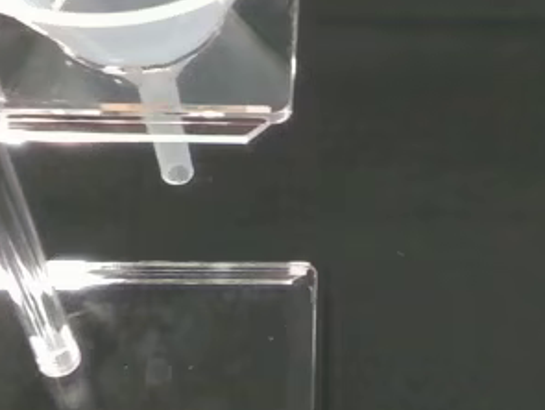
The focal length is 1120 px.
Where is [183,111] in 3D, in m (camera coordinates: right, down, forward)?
(-0.022, -0.024, 0.289)

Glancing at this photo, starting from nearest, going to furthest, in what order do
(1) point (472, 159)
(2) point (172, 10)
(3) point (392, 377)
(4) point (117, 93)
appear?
1. (2) point (172, 10)
2. (4) point (117, 93)
3. (3) point (392, 377)
4. (1) point (472, 159)

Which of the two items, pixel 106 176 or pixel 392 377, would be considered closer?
pixel 392 377

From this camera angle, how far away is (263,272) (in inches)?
18.90

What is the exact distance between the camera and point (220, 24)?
0.979ft

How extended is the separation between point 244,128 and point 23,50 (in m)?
0.064

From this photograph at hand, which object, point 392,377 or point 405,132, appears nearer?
point 392,377

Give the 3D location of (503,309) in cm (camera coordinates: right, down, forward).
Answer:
(9.6, 4.4, 46.4)

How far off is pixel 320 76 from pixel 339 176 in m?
0.065

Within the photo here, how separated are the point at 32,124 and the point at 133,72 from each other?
0.094 feet

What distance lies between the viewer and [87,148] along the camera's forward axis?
52.9 centimetres

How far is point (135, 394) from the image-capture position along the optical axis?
44.7 cm

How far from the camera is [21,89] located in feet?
0.981

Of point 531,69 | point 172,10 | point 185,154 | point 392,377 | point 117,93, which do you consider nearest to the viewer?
point 172,10

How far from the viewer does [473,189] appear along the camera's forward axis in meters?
0.505

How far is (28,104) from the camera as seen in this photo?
29.6 centimetres

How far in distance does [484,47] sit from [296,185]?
0.428ft

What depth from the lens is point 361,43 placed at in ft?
1.862

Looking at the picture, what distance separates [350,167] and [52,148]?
0.447ft

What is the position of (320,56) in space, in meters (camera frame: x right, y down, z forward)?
(0.024, -0.074, 0.563)

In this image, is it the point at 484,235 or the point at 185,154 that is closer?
the point at 185,154

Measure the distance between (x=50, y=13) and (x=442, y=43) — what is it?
338 millimetres

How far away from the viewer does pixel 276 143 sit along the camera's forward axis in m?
0.527
